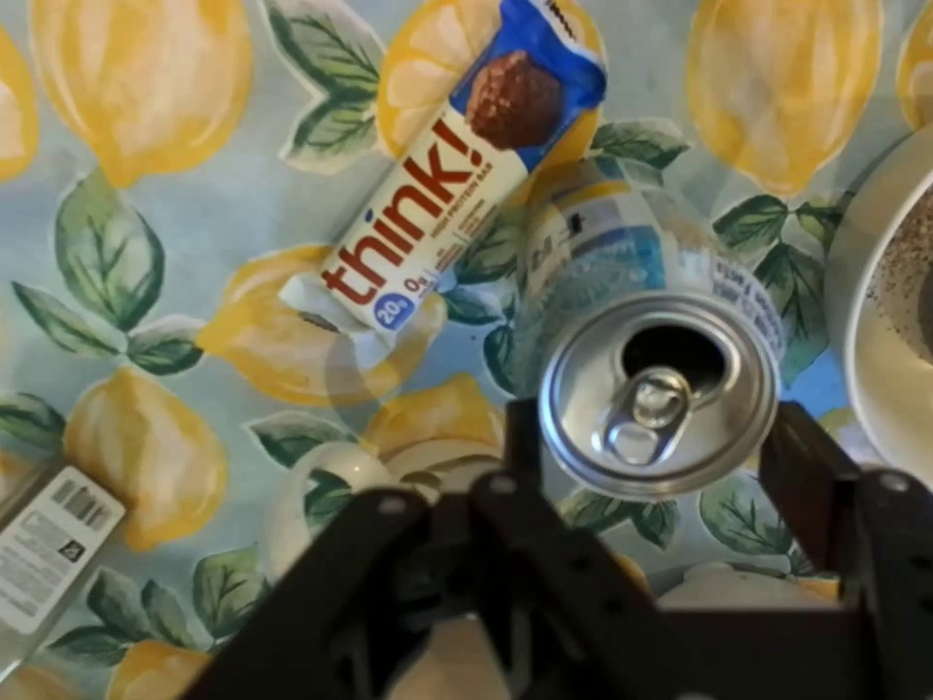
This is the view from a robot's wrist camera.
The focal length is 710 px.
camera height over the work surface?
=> 0.257 metres
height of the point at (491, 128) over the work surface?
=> 0.019 metres
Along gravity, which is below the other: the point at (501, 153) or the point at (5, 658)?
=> the point at (501, 153)
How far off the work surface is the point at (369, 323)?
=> 0.016 metres
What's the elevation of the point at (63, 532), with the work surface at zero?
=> 0.034 metres
